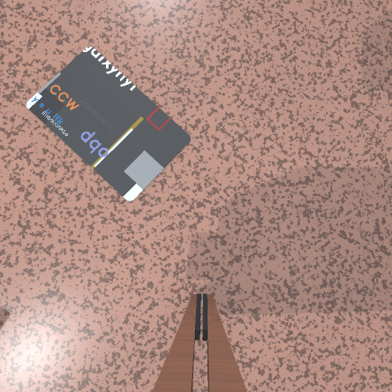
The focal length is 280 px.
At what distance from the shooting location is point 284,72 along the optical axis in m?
0.181

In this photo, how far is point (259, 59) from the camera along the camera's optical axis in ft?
0.596

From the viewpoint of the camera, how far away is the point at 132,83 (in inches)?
6.90

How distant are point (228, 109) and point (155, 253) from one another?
3.87 inches

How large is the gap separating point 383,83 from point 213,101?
0.371 feet

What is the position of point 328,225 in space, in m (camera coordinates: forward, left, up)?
(0.171, -0.081, -0.018)

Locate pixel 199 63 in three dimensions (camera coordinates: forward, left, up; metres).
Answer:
(0.180, -0.002, 0.084)

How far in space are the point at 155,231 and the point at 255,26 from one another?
0.479ft

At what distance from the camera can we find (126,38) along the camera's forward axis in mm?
179

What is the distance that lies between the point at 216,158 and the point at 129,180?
2.12 inches

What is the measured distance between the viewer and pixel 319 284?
16.7 centimetres

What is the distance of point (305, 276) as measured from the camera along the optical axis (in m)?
0.167

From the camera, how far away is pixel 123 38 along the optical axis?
179 mm

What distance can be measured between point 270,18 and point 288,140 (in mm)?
82

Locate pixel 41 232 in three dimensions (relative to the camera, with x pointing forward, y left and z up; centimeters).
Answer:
(16.4, 8.8, -2.1)

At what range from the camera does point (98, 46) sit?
0.584 ft

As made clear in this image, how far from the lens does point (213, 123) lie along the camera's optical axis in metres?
0.175

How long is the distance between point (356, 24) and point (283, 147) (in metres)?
0.100
